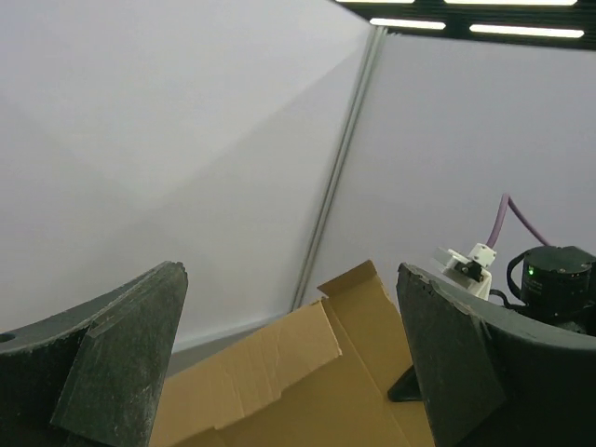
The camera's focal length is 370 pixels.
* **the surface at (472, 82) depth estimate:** 841 mm
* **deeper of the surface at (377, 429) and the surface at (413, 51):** the surface at (413, 51)
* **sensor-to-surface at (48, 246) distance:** 675 mm
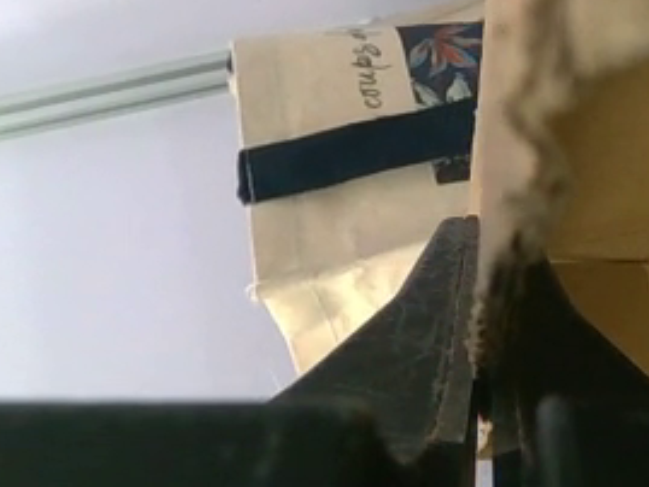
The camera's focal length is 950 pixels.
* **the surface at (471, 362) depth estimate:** 93 mm
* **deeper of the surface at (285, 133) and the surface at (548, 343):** the surface at (285, 133)
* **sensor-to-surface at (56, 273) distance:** 887 mm
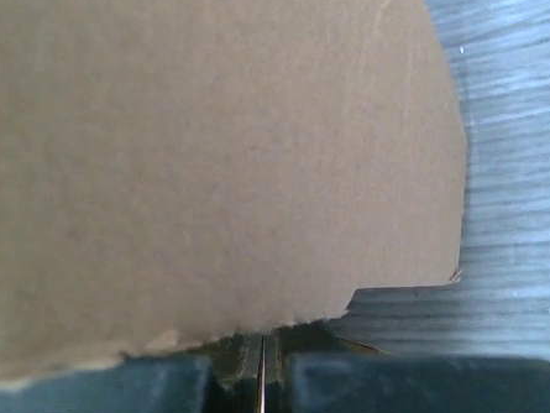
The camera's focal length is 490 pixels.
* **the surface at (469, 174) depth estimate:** 127 mm
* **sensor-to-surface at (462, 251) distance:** 128 mm
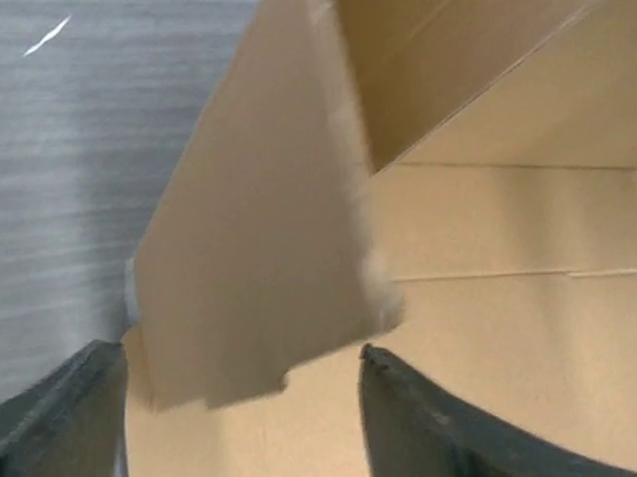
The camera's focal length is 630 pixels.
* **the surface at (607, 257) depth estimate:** 361 mm
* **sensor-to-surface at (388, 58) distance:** 142 mm
